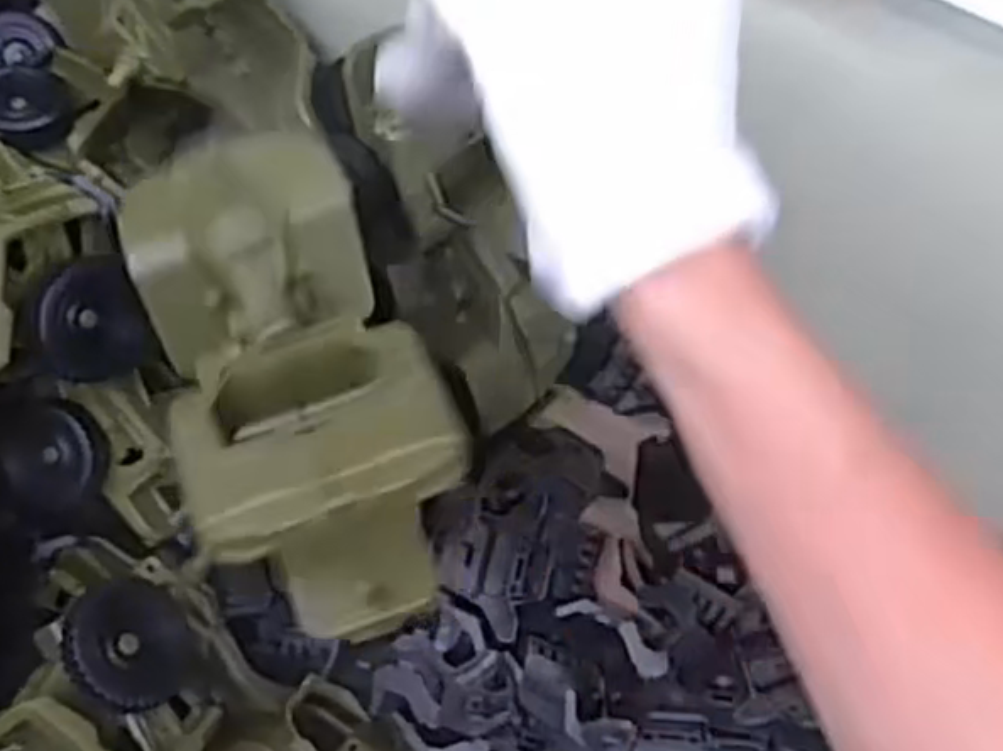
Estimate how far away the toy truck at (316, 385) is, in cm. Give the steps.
Endpoints: (173, 158), (400, 626)
Actual span ≈ 16.7 cm
Span in pixels = √((400 − 173)² + (626 − 158)²) = 520 px
Focal length ≈ 1120 px
Distance = focal length × actual span ÷ span in pixels = 1120 × 16.7 ÷ 520 = 36.0 cm
